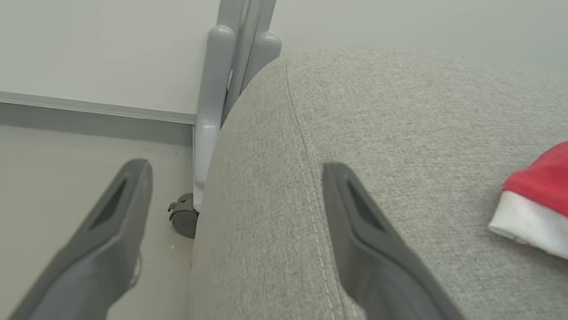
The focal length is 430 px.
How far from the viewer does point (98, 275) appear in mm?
76

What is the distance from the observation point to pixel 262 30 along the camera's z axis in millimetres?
608

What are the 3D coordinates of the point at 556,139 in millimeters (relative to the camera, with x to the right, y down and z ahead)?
(153, -12, 265)

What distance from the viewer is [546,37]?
69.4 centimetres

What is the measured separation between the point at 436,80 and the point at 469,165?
3.75 inches

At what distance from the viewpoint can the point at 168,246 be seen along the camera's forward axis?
560 millimetres

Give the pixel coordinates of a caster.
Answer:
(185,218)

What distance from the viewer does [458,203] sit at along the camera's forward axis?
0.211m

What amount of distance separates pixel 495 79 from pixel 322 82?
12.5 centimetres

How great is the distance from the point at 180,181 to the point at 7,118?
32.4 cm

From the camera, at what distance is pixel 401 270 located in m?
0.082

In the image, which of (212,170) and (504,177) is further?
(212,170)

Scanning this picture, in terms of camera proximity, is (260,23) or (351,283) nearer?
(351,283)

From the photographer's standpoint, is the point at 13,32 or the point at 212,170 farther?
the point at 13,32

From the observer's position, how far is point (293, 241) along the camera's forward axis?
0.213 metres

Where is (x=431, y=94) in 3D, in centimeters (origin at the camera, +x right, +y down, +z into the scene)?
(9.3, -4.2, 28.9)

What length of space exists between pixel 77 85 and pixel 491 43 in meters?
0.635

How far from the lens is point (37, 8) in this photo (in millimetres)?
532
